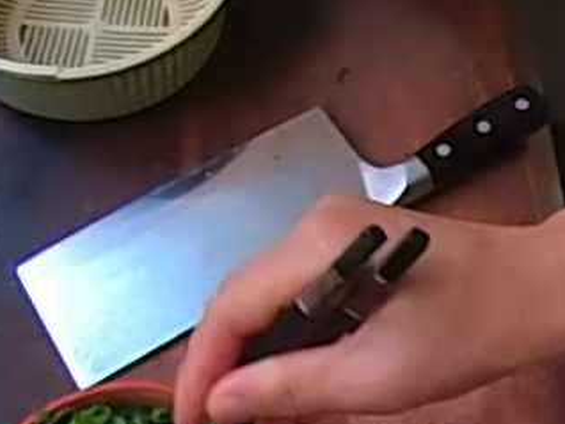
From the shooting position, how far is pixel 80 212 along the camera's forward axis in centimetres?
61.1

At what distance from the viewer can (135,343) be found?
56.5 centimetres

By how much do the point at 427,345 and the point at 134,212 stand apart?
32.0 cm

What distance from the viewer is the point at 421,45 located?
0.674m

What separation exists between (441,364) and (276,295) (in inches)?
2.19

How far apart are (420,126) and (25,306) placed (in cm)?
26.6

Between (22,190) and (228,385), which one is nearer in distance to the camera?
(228,385)

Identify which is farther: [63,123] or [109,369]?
[63,123]

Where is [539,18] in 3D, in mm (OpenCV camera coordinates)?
(257, -194, 1001)

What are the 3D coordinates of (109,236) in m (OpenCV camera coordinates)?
(-0.101, 0.014, 0.592)

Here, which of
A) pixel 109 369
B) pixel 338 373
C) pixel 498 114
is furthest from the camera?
pixel 498 114

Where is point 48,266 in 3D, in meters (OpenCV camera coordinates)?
(-0.133, 0.031, 0.583)

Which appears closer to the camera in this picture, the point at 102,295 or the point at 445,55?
the point at 102,295

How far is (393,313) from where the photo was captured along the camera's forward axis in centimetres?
31.4

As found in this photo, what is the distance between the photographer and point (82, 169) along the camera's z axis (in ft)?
2.039

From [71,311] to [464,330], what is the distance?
1.019 ft

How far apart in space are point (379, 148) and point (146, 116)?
0.148m

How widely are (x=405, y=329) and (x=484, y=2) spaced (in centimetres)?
44.5

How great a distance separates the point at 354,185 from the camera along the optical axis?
24.00 inches

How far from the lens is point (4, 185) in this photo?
0.614 meters

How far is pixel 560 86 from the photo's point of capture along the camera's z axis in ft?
3.641

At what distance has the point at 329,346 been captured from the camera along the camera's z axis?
32.4 cm

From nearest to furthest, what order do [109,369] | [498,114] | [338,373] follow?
[338,373], [109,369], [498,114]
